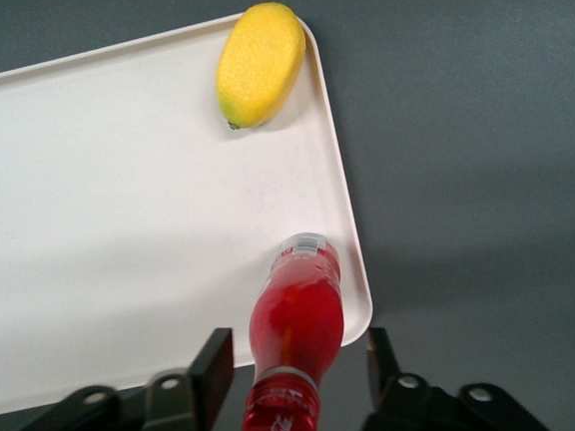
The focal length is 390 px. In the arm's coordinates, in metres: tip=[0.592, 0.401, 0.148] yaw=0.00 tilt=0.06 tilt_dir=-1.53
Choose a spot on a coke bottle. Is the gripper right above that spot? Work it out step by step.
Coke bottle: at (294, 323)
Where the gripper would land: (298, 311)
Offset right in the picture ≈ -0.002 m
Offset up in the picture ≈ -0.004 m
Picture right, in the arm's axes = (cos(yaw), sin(yaw)) = (cos(0.00), sin(0.00)) = (1.000, 0.000)
Picture up, in the arm's axes = (-sin(yaw), cos(yaw)) = (0.000, 1.000)
Move = offset right × picture right + offset up × picture up = -0.002 × (1.000, 0.000) + (-0.004) × (0.000, 1.000) = (-0.002, -0.004) m
Target = tip + move = (0.592, 0.401) + (-0.002, -0.004) = (0.590, 0.397) m
Length of the move = √((-0.002)² + (-0.004)²) = 0.004 m
Lined up (within 0.02 m)? 0.004 < 0.02, so yes
